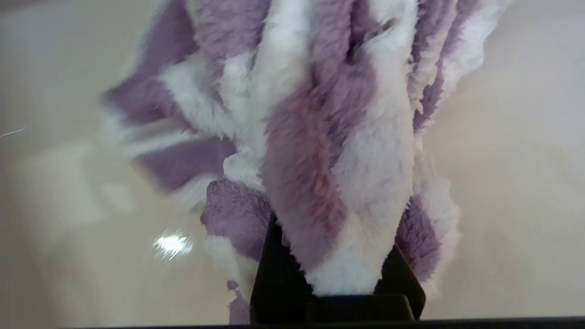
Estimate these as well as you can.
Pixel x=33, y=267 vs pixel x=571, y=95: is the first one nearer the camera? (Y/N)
N.

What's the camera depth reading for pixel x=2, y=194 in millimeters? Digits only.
161

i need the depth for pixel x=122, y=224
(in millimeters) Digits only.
158

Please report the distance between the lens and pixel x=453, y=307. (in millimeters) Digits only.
149

